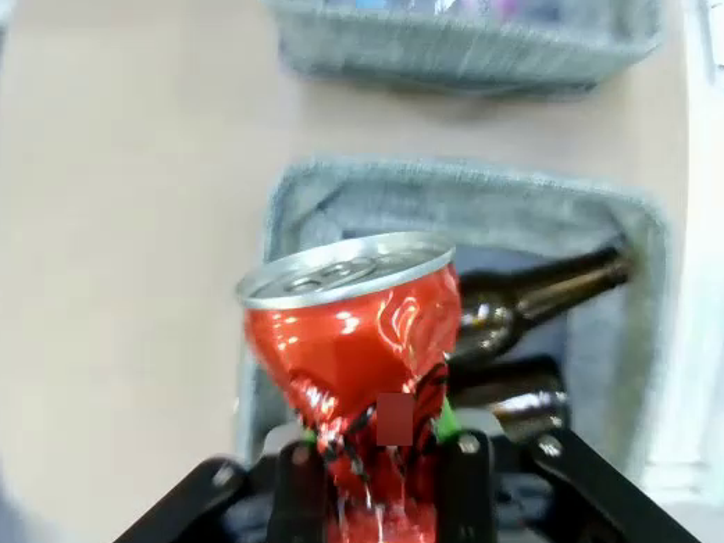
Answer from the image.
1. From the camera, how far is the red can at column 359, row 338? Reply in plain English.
By my estimate, the red can at column 359, row 338 is 4.3 inches from the camera.
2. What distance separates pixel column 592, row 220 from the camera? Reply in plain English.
Pixel column 592, row 220 appears at a camera distance of 11.5 inches.
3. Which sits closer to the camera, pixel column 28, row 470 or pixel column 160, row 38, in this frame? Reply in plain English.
Looking at pixel column 28, row 470 and pixel column 160, row 38, the camera sits closer to pixel column 160, row 38.
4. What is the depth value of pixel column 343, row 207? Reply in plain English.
The distance from the camera to pixel column 343, row 207 comes out to 12.8 inches.
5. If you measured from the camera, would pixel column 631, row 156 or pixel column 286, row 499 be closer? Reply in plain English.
Looking at pixel column 631, row 156 and pixel column 286, row 499, the camera sits closer to pixel column 286, row 499.
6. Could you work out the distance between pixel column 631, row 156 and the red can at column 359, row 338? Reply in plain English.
A straight line from pixel column 631, row 156 to the red can at column 359, row 338 would be 11.2 inches long.
